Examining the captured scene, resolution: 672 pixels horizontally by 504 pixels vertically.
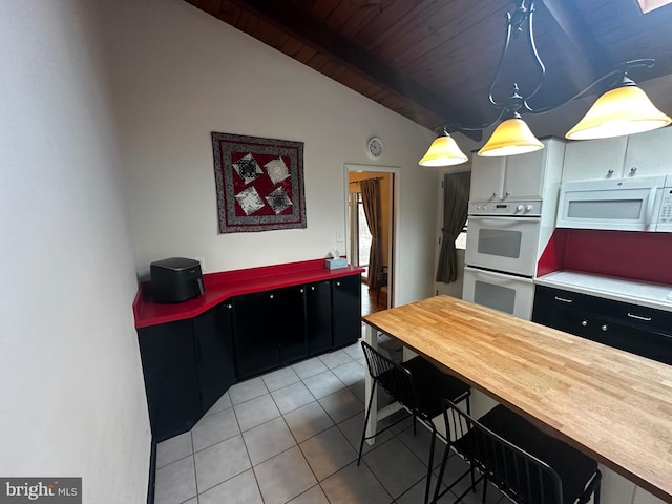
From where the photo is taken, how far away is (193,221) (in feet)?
7.71

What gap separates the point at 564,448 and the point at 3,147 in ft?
6.35

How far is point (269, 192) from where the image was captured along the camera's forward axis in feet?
8.63

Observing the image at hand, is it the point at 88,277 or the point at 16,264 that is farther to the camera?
the point at 88,277

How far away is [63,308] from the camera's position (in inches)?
28.6

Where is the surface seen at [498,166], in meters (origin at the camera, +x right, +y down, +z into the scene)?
(1.57, -0.83, 2.64)

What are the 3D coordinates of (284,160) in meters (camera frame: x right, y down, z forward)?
(-0.51, -0.90, 2.67)

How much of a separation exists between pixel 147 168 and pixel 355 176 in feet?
11.9

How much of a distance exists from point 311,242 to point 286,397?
1501 mm

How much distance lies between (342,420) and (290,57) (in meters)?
3.19

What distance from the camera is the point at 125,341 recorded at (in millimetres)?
1357

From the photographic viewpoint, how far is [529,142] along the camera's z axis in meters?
1.18

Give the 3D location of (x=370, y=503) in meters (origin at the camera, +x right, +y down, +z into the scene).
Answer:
(0.18, 1.33, 1.45)

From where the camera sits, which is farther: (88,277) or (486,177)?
(486,177)

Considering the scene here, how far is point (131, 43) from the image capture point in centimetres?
200

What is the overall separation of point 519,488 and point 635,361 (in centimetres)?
80

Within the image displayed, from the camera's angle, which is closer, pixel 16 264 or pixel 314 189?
pixel 16 264

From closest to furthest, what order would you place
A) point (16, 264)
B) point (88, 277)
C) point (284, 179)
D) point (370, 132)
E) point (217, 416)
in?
point (16, 264)
point (88, 277)
point (217, 416)
point (284, 179)
point (370, 132)

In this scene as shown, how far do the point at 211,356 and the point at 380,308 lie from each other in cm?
271

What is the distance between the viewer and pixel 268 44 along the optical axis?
2484mm

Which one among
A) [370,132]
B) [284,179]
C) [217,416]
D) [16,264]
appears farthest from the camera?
[370,132]

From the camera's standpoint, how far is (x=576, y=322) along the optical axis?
219 centimetres

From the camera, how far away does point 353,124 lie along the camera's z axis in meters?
3.06
